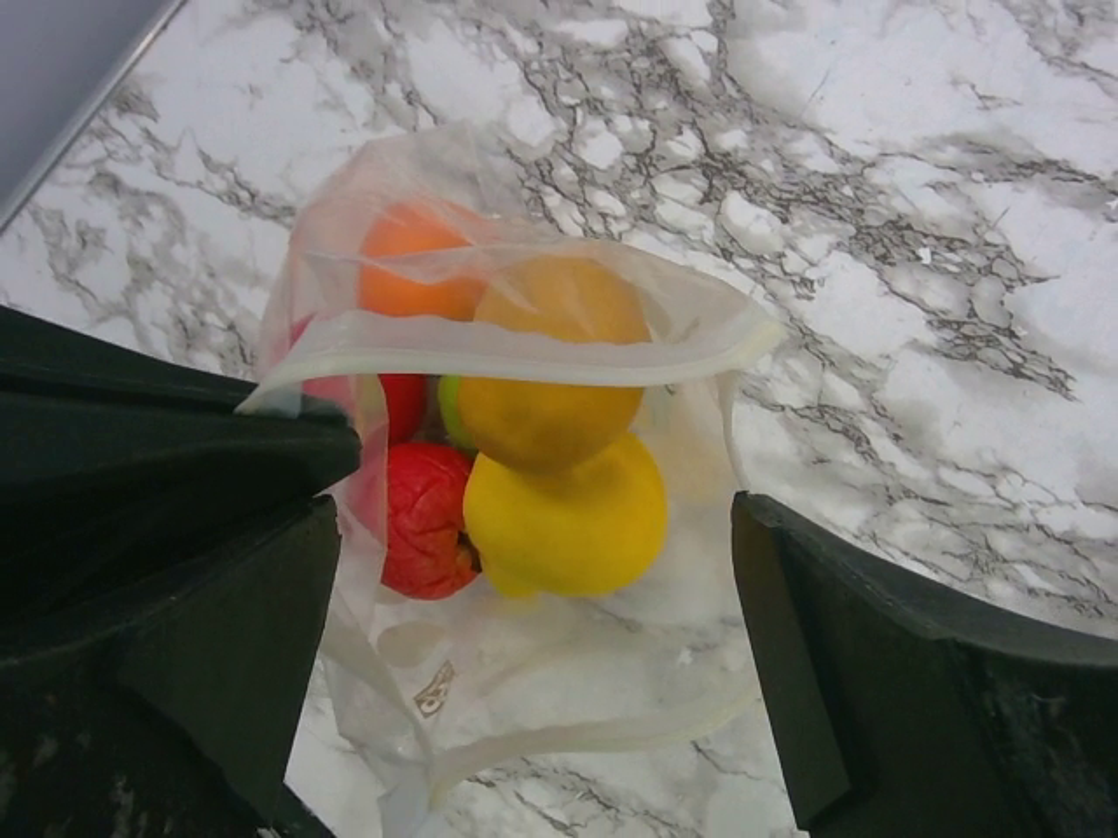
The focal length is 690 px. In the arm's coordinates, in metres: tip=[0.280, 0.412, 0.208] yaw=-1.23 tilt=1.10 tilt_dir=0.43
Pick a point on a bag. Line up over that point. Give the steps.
Bag: at (456, 685)
Going straight down, the gripper lands at: (595, 537)
Offset right in the image ≈ -0.085 m
Offset up in the image ≈ -0.063 m
Image right, in the arm's axes = (cos(yaw), sin(yaw)) = (cos(-1.23), sin(-1.23)) = (0.334, -0.942)
Image up, in the arm's axes = (-sin(yaw), cos(yaw)) = (0.942, 0.334)
Move = offset right · image right + offset up · image up = -0.085 · (0.334, -0.942) + (-0.063) · (0.942, 0.334) = (-0.088, 0.059) m
Goal = tip + move = (0.280, 0.412) + (-0.088, 0.059) = (0.192, 0.471) m
Length of the move = √((-0.088)² + 0.059²) = 0.106 m
Already lined up (within 0.02 m)? 0.106 ≥ 0.02, so no
